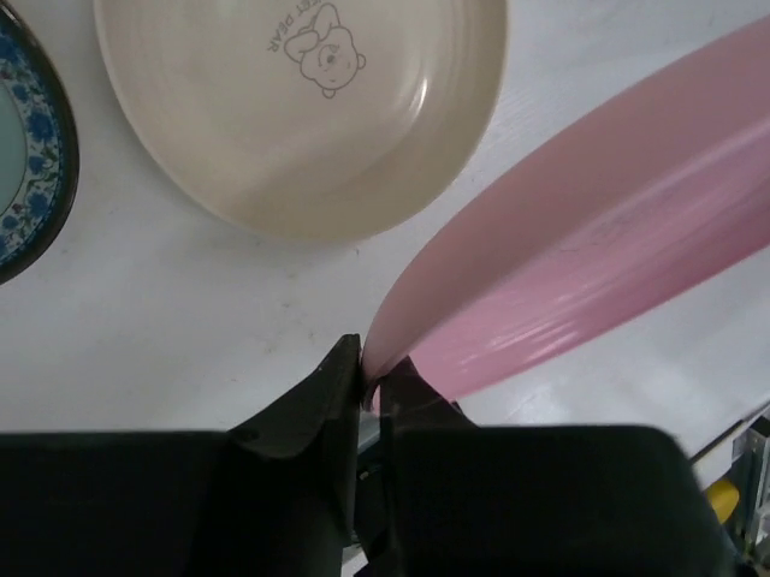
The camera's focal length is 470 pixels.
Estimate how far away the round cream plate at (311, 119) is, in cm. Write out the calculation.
Physical size: about 18.5 cm
Opposite edges: (130, 120), (487, 120)
Apparent size = 487 - 130 = 357 px
Distance = focal length * physical size / apparent size = 470 * 18.5 / 357 = 24.4 cm
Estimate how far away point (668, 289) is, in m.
0.20
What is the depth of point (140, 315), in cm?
26.5
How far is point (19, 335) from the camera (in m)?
0.24
